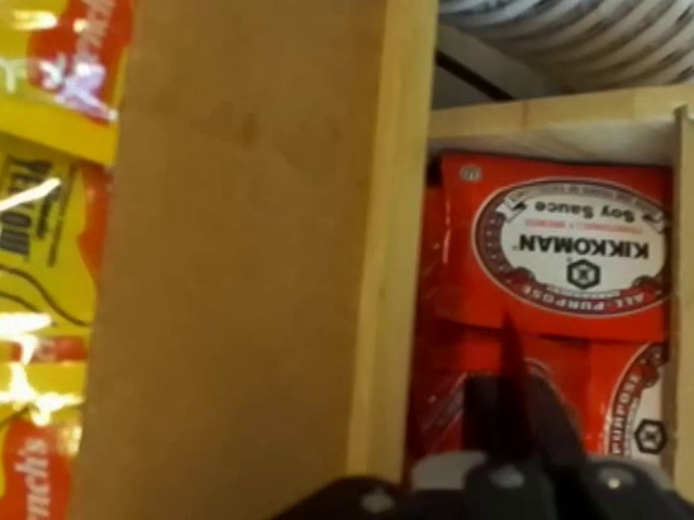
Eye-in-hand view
Calculate the distance from the red sachet @ (571, 362) to the point at (557, 271). Use a full sentence. The red sachet @ (571, 362) and the point at (557, 271) sit about 0.023 m from each other.
Work out how far the red sachet @ (571, 362) is from the camera's viewpoint. Use a full sentence. The distance between the camera and the red sachet @ (571, 362) comes out to 0.217 m.
Less than 0.06 m from the camera: is that where the point at (410, 276) is? no
depth of the point at (557, 271)
Tell me briefly. The scene depth at the point at (557, 271) is 0.225 m.
Looking at this photo, what's the depth of the point at (329, 3)? Use a full sentence. The camera is separated from the point at (329, 3) by 0.148 m.
Could you estimate how far the point at (188, 492) is from the camera? Use a full sentence. The camera is separated from the point at (188, 492) by 0.122 m.
